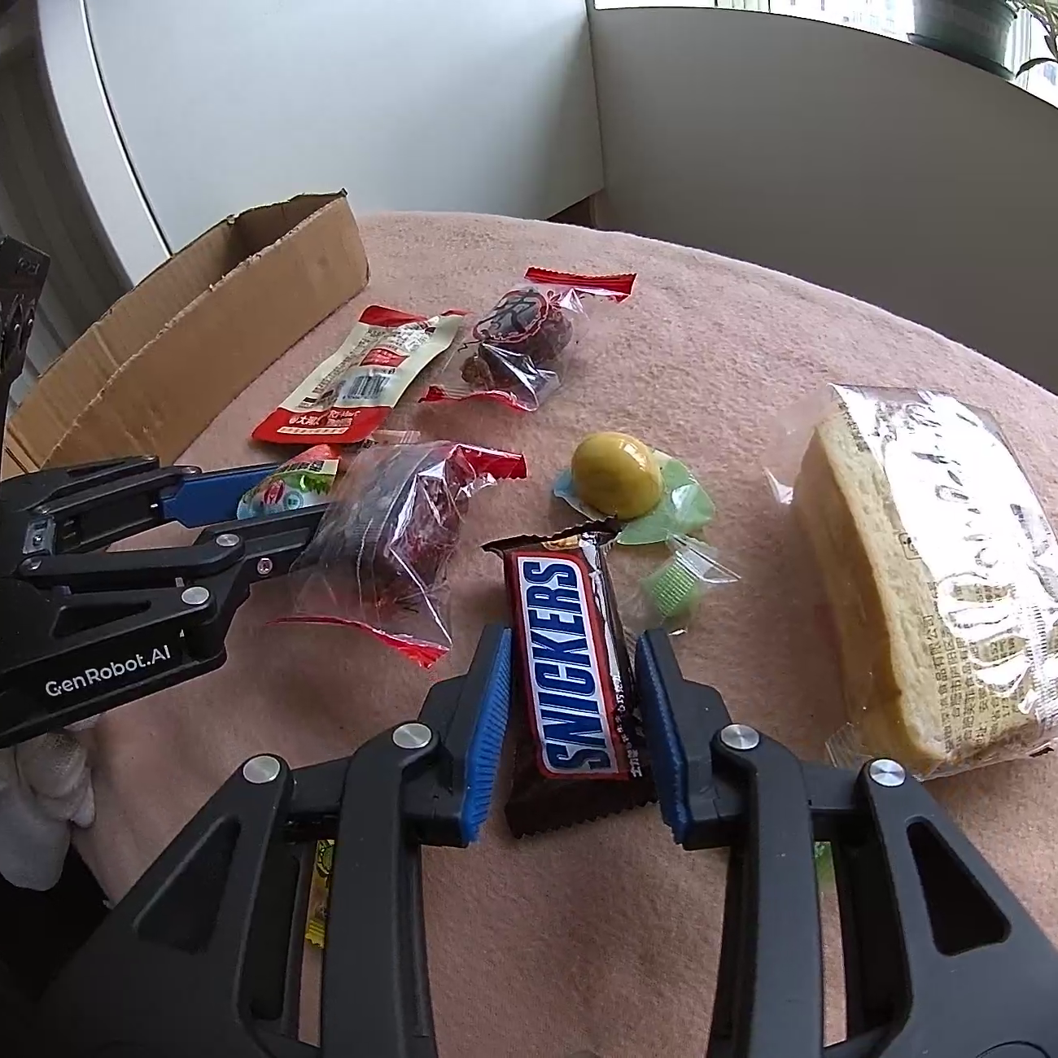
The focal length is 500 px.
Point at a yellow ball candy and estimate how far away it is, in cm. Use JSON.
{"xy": [613, 468], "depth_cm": 14.8}
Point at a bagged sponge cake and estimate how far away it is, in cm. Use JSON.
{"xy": [961, 630], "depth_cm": 8.4}
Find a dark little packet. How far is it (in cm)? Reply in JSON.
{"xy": [581, 751], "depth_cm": 9.7}
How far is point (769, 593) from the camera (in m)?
0.135
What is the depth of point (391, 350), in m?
0.204
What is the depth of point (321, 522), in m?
0.130
